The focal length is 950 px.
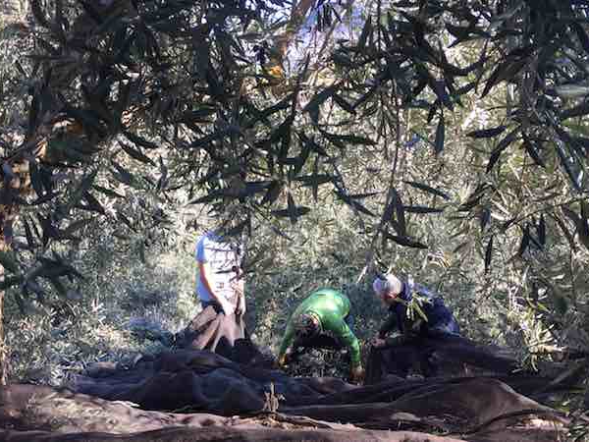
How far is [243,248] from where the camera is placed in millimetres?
2953

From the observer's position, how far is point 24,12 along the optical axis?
4.16 meters

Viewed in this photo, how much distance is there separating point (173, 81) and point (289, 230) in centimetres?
261

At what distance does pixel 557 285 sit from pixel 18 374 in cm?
350

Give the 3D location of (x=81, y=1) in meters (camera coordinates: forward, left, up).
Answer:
(2.11, 0.47, 0.49)

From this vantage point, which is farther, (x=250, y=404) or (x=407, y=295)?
(x=407, y=295)

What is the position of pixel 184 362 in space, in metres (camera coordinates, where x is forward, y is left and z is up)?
(6.06, 0.71, -0.91)

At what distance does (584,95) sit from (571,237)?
54 cm

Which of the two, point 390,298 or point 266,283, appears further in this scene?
point 266,283

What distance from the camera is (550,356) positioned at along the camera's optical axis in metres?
3.52

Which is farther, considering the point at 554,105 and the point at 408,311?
the point at 408,311

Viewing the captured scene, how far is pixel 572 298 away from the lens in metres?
2.43

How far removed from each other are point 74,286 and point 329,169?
9.31 ft

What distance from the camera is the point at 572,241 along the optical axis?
7.91 feet

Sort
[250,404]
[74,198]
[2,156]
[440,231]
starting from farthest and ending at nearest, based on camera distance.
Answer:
[440,231]
[250,404]
[2,156]
[74,198]

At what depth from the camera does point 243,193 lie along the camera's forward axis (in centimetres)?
223

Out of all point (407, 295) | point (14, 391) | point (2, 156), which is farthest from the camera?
point (407, 295)

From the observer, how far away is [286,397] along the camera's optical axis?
5.10 metres

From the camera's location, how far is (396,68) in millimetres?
2238

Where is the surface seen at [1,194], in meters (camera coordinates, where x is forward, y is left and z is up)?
(2.37, 0.73, 0.06)

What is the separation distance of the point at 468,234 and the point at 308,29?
0.93 metres

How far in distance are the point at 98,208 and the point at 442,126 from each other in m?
0.89

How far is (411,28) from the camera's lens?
231cm
